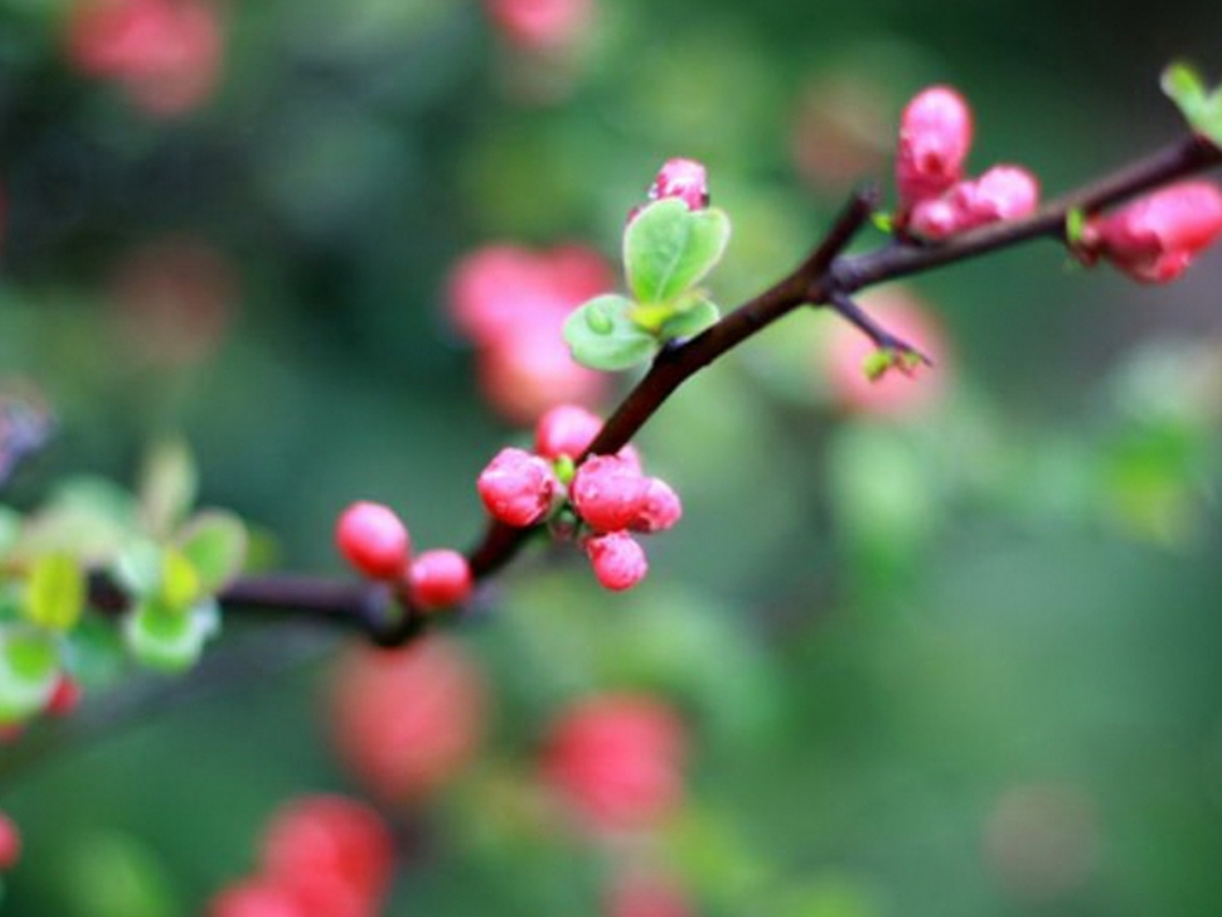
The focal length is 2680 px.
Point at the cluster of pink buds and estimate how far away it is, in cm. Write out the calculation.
Pixel: (582, 494)
Edges: (504, 448), (663, 530)
Size in the image = √((663 - 504)² + (530 - 448)²) = 179 px
Real size ≈ 1.7 cm
Distance = focal length × real size / size in the image = 2680 × 1.7 / 179 = 25.5 cm
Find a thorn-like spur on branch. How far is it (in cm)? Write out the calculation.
Pixel: (875, 330)
Edges: (830, 297), (929, 365)
Size in the image = √((929 - 830)² + (365 - 297)²) = 120 px
Real size ≈ 1.2 cm
Distance = focal length × real size / size in the image = 2680 × 1.2 / 120 = 26.8 cm
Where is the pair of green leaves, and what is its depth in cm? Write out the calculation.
Pixel: (653, 287)
Edges: (592, 367), (714, 209)
Size in the image = √((714 - 592)² + (367 - 209)²) = 200 px
Real size ≈ 2.0 cm
Distance = focal length × real size / size in the image = 2680 × 2.0 / 200 = 26.8 cm
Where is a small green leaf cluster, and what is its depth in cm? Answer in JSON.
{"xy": [63, 573], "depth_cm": 30.3}
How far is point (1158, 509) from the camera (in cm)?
42.9
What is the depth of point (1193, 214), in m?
0.268
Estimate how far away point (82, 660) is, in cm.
31.0
